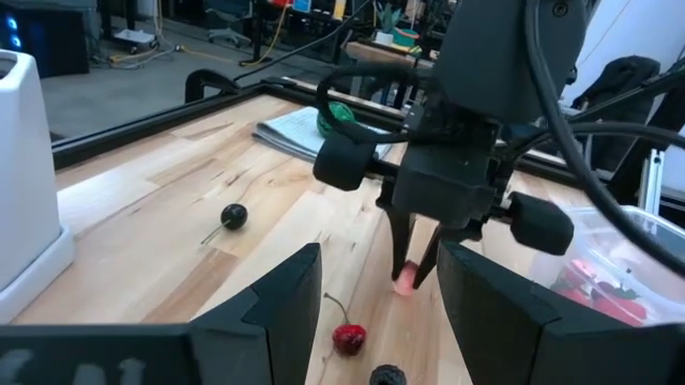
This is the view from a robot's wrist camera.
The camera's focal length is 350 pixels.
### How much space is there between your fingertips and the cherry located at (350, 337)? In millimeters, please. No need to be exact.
153 millimetres

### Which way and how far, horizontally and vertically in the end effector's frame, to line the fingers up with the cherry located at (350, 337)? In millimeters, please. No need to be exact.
7 millimetres to the left, 119 millimetres down

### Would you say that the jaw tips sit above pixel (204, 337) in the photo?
yes

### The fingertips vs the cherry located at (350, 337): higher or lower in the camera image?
higher

